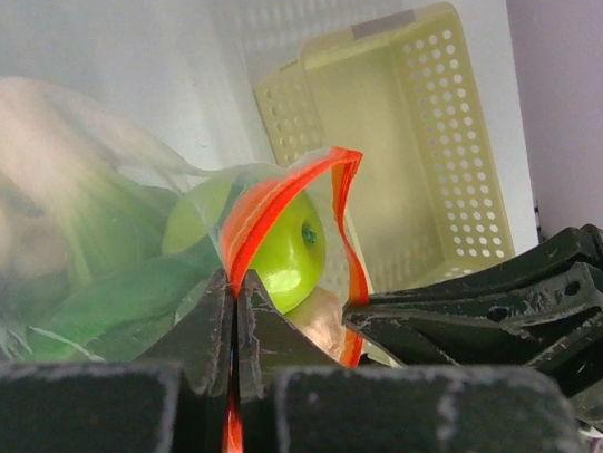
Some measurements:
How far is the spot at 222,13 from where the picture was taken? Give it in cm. 41.7
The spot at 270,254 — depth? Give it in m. 0.220
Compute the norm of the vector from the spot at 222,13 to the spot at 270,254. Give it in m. 0.288
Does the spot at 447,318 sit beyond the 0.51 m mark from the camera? no
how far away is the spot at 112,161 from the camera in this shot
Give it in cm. 36.6
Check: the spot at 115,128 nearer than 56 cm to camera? yes
